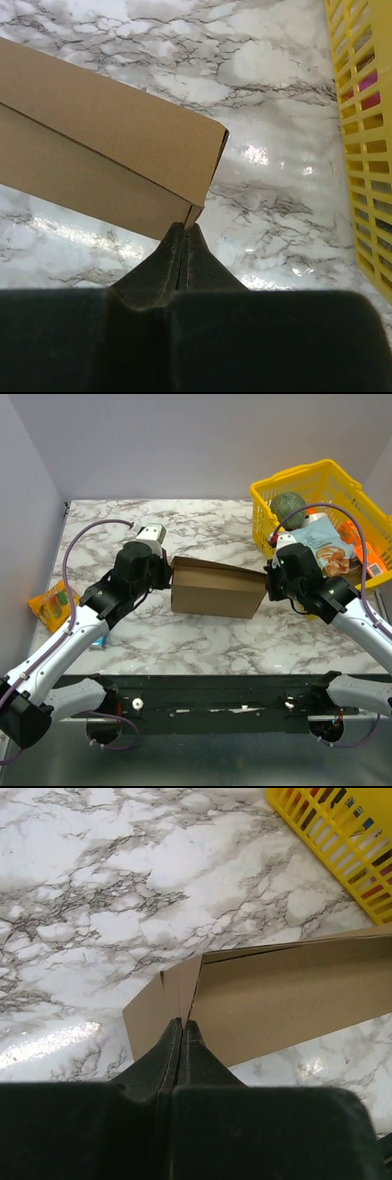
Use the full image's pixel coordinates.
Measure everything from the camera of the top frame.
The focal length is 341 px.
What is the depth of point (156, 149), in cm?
15.7
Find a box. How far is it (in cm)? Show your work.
Position in the image: (68, 142)
Edge pixels: (30, 194), (76, 67)
Apparent size = sqrt((76 - 30)**2 + (194 - 67)**2) = 135 px
Actual size ~ 6.8 cm
Distance = focal length * actual size / apparent size = 341 * 6.8 / 135 = 17.2 cm
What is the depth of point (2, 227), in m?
0.352
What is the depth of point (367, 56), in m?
0.246
